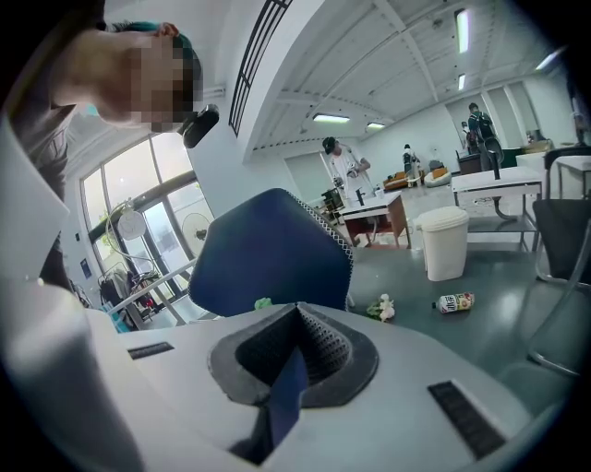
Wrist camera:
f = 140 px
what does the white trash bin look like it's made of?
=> It looks like it's made of plastic.
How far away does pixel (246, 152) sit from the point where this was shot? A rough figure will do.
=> Approx. 2.8 metres
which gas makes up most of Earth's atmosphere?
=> nitrogen
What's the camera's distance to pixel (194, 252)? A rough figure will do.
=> Approx. 3.0 metres
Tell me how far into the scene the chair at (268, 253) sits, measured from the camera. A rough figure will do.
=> Approx. 0.3 metres
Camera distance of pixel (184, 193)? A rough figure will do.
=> Approx. 2.9 metres
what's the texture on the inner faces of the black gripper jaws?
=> small raised bumps or ridges
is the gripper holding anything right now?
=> No, it doesn't appear to be gripping any object.
